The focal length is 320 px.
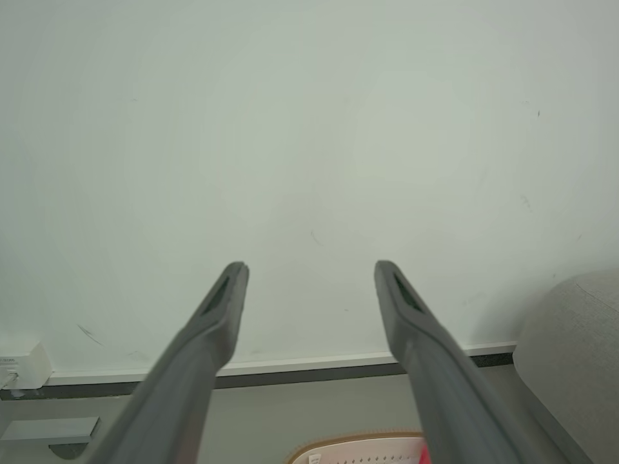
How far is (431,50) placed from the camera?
1.705 ft

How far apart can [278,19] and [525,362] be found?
0.77 metres

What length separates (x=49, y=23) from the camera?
0.44 metres

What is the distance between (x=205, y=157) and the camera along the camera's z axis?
21.15 inches

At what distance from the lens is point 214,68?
49.2 centimetres

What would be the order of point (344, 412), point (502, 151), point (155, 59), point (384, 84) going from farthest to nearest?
point (344, 412), point (502, 151), point (384, 84), point (155, 59)

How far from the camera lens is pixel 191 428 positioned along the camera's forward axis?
6.4 cm

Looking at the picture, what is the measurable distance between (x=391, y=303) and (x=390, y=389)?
2.472 feet

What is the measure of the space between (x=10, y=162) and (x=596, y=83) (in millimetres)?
1034

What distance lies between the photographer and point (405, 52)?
51.7 centimetres

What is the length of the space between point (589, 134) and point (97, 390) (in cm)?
115.5

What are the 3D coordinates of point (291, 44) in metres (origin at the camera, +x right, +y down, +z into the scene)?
(-0.028, -0.290, 0.493)

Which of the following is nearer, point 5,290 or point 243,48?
point 243,48

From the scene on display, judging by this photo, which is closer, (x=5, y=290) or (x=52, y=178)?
(x=52, y=178)

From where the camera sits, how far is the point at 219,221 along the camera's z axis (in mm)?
580

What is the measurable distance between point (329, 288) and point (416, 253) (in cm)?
19.5

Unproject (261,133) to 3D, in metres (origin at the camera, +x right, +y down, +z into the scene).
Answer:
(-0.080, -0.166, 0.535)

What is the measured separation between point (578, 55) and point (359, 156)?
42.2 centimetres

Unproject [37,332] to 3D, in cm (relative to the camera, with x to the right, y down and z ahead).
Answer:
(-56.4, 20.9, 61.4)

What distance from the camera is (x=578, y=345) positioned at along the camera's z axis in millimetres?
505

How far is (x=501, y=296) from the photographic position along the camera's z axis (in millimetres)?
724

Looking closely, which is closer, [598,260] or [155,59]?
[155,59]

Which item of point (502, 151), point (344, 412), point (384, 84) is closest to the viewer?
point (384, 84)
